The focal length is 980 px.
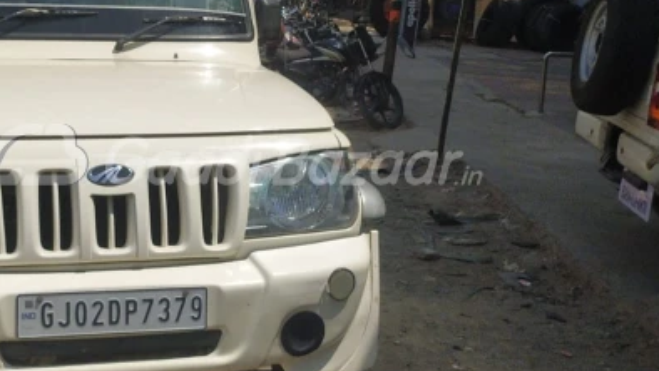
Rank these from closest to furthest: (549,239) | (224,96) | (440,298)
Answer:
(224,96), (440,298), (549,239)

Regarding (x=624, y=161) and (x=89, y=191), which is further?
(x=624, y=161)

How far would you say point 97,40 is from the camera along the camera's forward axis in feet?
12.5

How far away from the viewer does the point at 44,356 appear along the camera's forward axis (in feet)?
8.60

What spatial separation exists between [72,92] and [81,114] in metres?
0.29

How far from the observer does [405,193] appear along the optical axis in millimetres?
7480

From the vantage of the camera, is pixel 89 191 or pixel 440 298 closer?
pixel 89 191

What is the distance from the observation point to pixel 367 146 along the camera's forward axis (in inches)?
374

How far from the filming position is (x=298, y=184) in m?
2.94

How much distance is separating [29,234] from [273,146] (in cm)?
76

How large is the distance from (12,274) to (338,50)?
8828 millimetres

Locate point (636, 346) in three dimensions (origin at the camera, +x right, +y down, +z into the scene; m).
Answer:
(1.36, 0.72, 4.63)

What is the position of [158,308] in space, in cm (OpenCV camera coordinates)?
(-47, 34, 268)

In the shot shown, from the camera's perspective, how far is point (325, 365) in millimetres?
2995

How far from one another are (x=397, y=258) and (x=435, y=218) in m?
1.02

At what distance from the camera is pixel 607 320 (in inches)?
195

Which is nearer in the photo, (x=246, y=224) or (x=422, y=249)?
(x=246, y=224)

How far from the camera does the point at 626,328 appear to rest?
4831mm

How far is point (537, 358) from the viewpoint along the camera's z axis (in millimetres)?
4417

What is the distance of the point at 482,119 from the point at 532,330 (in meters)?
6.06

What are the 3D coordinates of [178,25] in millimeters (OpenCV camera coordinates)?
(-618, -653, 3967)

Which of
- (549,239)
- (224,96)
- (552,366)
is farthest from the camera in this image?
(549,239)

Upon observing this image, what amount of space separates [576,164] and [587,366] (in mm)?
4235
